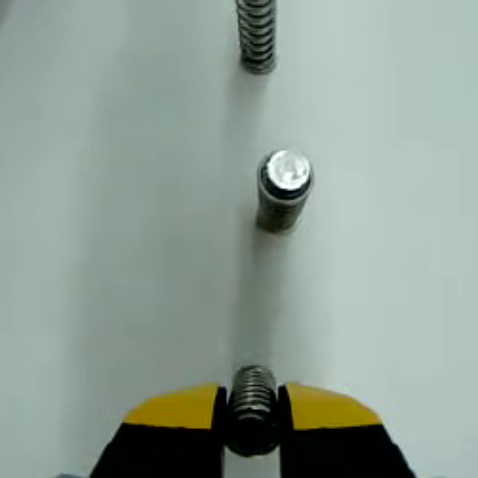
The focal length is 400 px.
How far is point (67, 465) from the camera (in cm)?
13.8
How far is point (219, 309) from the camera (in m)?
0.156
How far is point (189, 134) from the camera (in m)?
0.174
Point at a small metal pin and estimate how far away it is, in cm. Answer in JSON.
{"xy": [286, 174], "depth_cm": 10.7}
